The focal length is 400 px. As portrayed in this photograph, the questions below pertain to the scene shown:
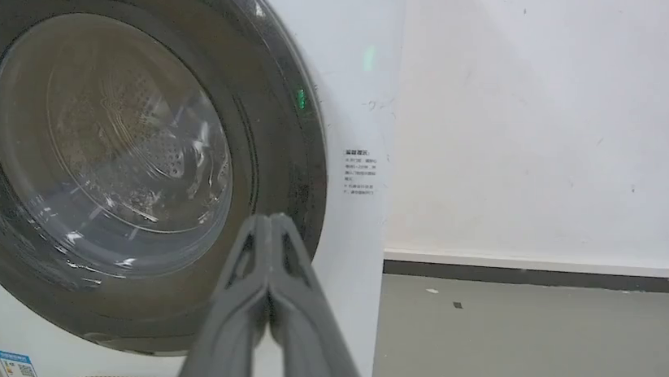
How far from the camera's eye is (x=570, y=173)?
35.51 inches

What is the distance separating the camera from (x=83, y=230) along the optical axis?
1.579ft

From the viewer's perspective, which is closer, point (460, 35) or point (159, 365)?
point (159, 365)

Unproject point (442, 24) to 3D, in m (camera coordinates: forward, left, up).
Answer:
(0.795, -0.195, 0.303)

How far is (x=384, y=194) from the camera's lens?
16.09 inches

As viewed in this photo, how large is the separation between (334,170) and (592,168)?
71.6cm

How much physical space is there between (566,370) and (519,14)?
2.147 feet

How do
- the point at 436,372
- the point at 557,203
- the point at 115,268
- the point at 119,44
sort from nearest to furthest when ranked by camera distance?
the point at 119,44, the point at 115,268, the point at 436,372, the point at 557,203

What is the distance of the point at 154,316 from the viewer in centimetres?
44.7

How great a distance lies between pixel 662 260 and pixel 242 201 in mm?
1001

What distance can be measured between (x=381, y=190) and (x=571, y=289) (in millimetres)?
831

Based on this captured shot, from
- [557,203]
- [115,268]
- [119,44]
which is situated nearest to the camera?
[119,44]

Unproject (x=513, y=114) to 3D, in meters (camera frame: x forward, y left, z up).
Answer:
(0.857, -0.344, 0.143)

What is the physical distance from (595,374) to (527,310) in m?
0.182

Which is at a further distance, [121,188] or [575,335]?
[575,335]

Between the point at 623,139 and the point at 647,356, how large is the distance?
0.417 metres

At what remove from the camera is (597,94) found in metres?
0.840

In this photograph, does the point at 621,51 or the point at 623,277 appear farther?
the point at 623,277

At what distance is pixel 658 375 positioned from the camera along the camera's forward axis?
0.789 m

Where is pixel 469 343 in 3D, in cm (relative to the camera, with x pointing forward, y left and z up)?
(84.7, -26.8, -31.4)

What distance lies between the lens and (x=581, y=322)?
92.2cm

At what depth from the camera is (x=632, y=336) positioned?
88.5cm

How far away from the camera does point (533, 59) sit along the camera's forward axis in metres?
0.816
